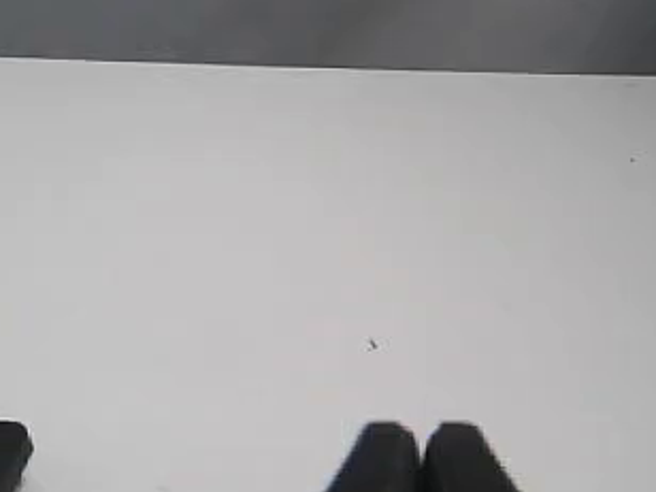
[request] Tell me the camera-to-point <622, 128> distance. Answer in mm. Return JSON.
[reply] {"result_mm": 592}
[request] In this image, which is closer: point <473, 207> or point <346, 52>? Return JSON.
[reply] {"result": "point <473, 207>"}
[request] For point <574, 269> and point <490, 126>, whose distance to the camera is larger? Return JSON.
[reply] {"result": "point <490, 126>"}
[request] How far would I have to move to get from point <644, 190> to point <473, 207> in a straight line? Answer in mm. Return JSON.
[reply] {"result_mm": 92}
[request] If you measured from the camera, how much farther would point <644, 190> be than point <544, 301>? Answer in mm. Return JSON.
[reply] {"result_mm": 83}
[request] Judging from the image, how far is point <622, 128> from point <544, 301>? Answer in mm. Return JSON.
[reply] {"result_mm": 185}
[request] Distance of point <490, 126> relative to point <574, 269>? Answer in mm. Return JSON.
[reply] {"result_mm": 149}
